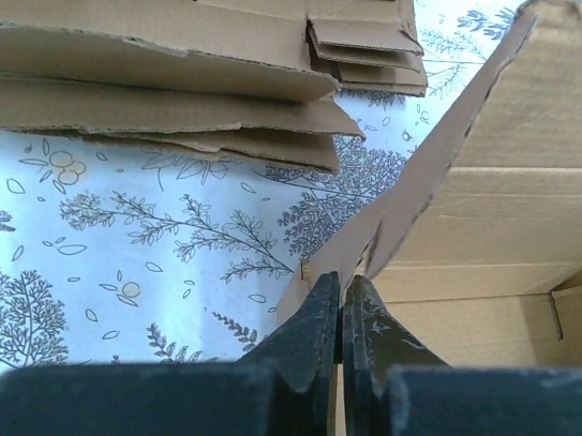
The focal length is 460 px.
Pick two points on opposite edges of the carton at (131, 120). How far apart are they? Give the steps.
Real size ≈ 2.7 cm
Endpoints: (129, 146), (135, 88)
Apparent size = √((135 - 129)² + (146 - 88)²) = 58 px
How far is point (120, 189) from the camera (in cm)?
22.4
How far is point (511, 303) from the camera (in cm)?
27.6
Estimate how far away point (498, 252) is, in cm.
20.1
